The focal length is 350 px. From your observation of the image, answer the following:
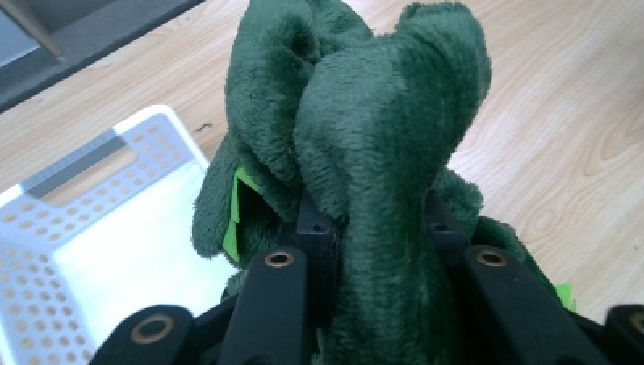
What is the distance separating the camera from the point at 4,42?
1.15 metres

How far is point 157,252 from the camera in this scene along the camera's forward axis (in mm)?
320

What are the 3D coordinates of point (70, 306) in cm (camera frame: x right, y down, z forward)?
(-21.3, 10.4, 29.8)

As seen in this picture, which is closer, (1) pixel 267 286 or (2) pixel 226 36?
(1) pixel 267 286

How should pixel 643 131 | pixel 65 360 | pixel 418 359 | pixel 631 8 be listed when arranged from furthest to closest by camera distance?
1. pixel 631 8
2. pixel 643 131
3. pixel 65 360
4. pixel 418 359

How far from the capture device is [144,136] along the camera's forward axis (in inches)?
11.92

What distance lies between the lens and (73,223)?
32.0 cm

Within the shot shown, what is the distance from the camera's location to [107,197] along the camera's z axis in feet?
1.07

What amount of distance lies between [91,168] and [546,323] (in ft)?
1.21

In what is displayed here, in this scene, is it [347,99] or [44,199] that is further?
[44,199]

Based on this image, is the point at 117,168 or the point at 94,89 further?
the point at 94,89

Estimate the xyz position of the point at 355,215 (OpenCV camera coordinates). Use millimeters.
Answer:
(7, 6, 68)

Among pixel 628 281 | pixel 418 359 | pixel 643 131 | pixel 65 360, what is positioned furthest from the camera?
pixel 643 131

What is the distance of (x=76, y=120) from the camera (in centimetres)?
39.2

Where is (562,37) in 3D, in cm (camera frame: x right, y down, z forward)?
(27.6, -16.6, 39.4)

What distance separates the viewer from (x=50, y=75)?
127.0 cm

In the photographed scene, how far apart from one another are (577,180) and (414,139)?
337 mm

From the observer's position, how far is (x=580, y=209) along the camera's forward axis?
0.31m

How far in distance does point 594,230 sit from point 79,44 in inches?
64.64

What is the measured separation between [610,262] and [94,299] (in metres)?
0.45

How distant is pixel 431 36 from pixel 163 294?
1.008 ft

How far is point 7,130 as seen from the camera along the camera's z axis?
0.39 metres

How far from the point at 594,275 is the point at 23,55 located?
1619mm
